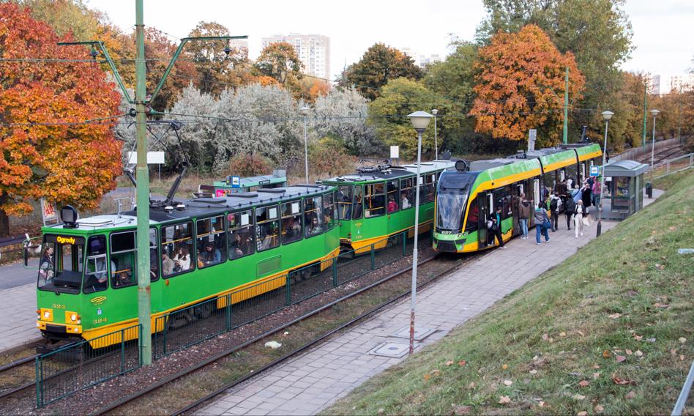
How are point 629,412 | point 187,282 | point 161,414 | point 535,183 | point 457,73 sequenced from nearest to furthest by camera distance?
point 629,412, point 161,414, point 187,282, point 535,183, point 457,73

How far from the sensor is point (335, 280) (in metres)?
19.7

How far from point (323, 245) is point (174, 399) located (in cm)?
973

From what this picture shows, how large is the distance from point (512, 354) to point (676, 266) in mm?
4385

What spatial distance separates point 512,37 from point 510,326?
41.2 metres

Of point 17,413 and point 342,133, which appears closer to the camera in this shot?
point 17,413

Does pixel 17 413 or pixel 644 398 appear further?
pixel 17 413

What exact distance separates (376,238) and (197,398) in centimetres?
1300

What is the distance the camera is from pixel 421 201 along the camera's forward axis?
26.7m

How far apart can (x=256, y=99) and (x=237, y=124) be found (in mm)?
3550

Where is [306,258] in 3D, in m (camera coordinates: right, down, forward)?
(-1.25, 1.54, 19.61)

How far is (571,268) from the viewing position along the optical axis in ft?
52.9

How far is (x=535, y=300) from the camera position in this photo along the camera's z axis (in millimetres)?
12547

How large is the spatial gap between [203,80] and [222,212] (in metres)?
47.8

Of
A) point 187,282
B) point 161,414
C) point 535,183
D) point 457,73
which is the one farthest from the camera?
point 457,73

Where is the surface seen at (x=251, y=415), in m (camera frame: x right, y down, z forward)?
(-1.60, 3.48, 10.72)

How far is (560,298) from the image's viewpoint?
1164 centimetres

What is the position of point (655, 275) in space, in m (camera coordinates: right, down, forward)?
(5.55, 1.22, 11.49)

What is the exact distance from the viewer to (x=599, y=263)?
46.3 ft

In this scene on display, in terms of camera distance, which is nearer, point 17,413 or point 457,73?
point 17,413

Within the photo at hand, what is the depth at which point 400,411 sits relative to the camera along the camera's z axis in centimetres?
865

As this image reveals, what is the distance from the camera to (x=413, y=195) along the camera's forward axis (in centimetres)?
2622

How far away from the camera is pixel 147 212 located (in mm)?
12891
